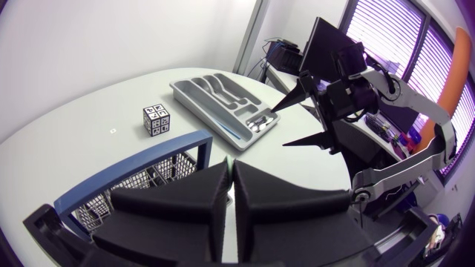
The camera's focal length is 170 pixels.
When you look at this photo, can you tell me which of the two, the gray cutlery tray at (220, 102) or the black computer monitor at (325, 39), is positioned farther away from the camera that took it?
the black computer monitor
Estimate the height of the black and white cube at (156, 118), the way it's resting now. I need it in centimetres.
6.0 centimetres
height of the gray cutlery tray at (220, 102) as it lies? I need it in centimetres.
5.6 centimetres
